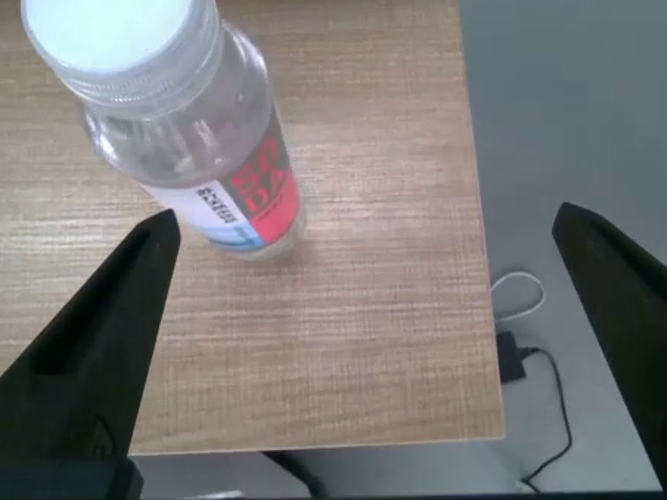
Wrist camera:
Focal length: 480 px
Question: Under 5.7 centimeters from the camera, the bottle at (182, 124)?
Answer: no

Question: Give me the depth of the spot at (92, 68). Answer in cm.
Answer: around 9.9 centimeters

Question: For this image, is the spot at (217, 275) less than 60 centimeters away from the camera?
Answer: yes

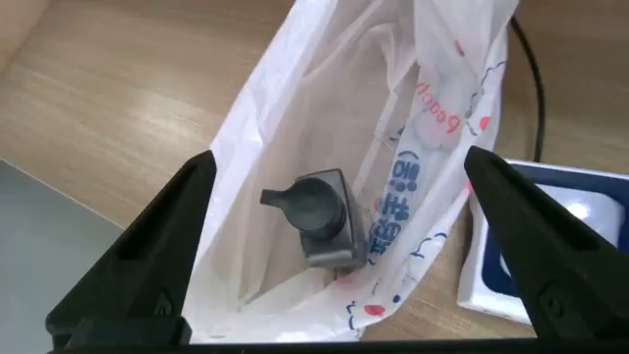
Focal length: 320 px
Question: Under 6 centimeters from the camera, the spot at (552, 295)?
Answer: no

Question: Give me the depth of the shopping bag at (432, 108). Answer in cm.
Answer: around 31.1 centimeters

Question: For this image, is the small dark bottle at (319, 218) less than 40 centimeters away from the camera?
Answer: yes

